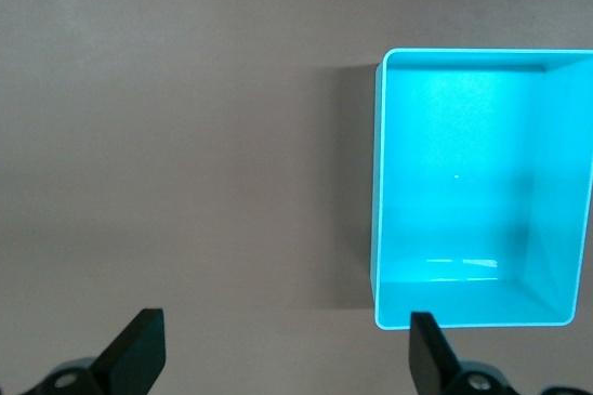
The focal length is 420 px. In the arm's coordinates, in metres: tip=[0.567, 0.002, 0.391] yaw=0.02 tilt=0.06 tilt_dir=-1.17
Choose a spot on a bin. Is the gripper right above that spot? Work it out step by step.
Bin: at (379, 188)
Going straight down, the gripper lands at: (301, 164)
Gap right in the image ≈ 0.087 m
Gap up in the image ≈ -0.015 m
Image right, in the arm's axes = (cos(yaw), sin(yaw)) = (cos(0.02), sin(0.02)) = (1.000, 0.020)
Image up, in the arm's axes = (-sin(yaw), cos(yaw)) = (-0.020, 1.000)
Move = gap right × image right + gap up × image up = 0.087 × (1.000, 0.020) + (-0.015) × (-0.020, 1.000) = (0.087, -0.013) m
Target = tip + move = (0.567, 0.002) + (0.087, -0.013) = (0.654, -0.011) m
Length of the move = √(0.087² + (-0.013)²) = 0.088 m
Lined up (within 0.02 m)? 0.088 ≥ 0.02, so no
